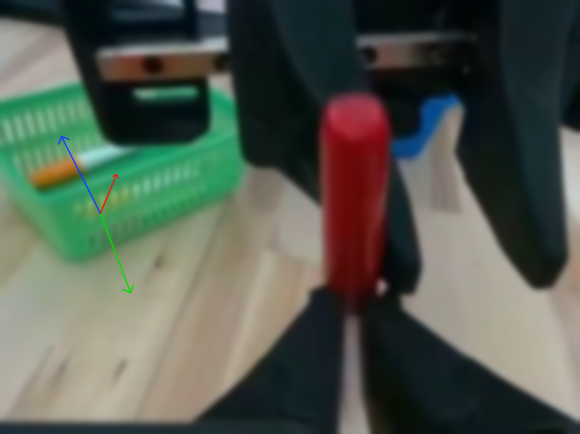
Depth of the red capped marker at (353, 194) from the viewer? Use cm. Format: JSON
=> {"result_cm": 8.4}
